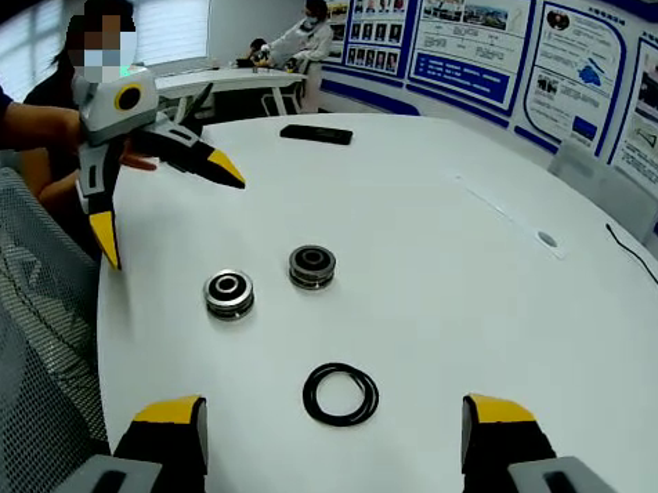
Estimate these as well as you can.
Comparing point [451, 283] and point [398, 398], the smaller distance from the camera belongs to point [398, 398].
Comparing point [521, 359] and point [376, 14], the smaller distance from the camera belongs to point [521, 359].
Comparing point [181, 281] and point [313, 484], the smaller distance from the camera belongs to point [313, 484].
